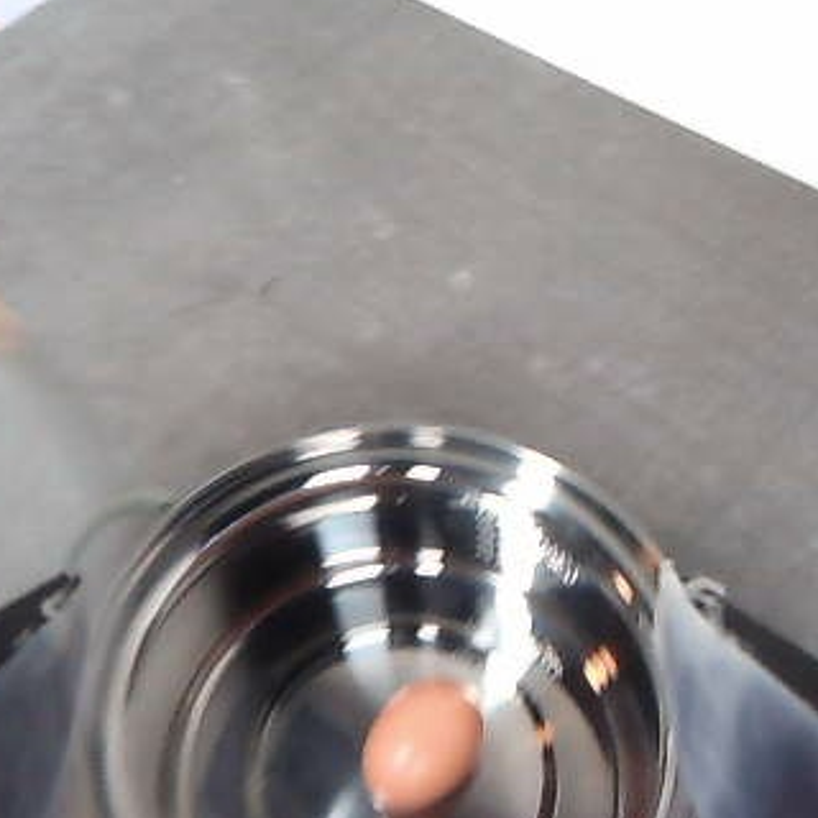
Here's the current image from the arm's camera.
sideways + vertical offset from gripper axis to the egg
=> Right by 0.4 in, down by 8.8 in.
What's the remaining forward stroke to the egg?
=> Approx. 9.8 in.
